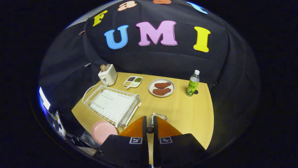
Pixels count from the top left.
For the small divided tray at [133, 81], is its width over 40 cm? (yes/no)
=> no
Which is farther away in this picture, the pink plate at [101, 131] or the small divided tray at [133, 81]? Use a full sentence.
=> Between the pink plate at [101, 131] and the small divided tray at [133, 81], the one lying at greater depth is the small divided tray.
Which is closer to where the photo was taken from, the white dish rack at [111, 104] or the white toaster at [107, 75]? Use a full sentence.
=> Between the white dish rack at [111, 104] and the white toaster at [107, 75], the one more in the foreground is the white dish rack.
